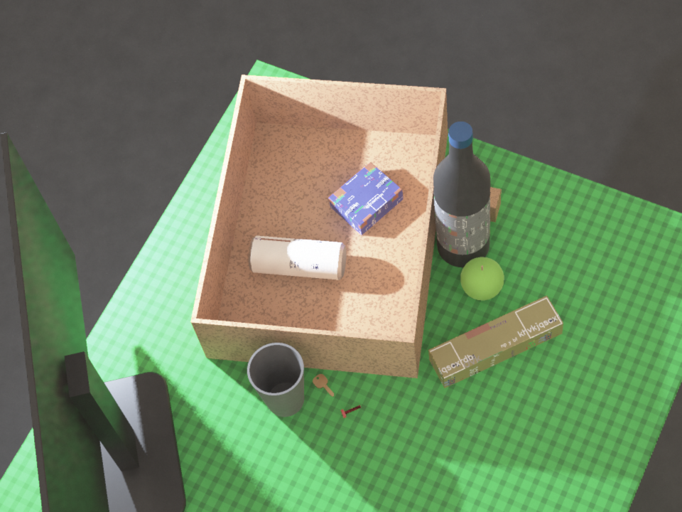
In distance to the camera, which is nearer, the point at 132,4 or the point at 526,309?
the point at 526,309

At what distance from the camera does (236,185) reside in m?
2.04

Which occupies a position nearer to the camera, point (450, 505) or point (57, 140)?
point (450, 505)

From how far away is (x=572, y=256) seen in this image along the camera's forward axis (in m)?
1.99

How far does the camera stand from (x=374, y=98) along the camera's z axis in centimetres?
203.7

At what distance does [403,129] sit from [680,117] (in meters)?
1.17

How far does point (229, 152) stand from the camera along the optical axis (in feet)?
6.50

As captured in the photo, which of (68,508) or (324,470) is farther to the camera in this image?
(324,470)

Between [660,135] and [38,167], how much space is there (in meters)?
1.39

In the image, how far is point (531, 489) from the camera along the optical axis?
1.84m

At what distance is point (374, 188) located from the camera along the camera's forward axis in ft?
6.67

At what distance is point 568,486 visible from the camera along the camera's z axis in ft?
6.02

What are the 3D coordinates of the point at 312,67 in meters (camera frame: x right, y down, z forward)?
(-0.065, -0.435, 3.217)

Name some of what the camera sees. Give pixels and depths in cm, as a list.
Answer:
- key (322, 383): 193.2 cm

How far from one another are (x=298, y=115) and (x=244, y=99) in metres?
0.10

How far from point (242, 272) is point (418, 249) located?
25.7 cm

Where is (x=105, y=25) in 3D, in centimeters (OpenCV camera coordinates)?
(-56.2, -55.0, 332.7)

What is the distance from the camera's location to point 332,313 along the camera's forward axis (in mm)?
1980
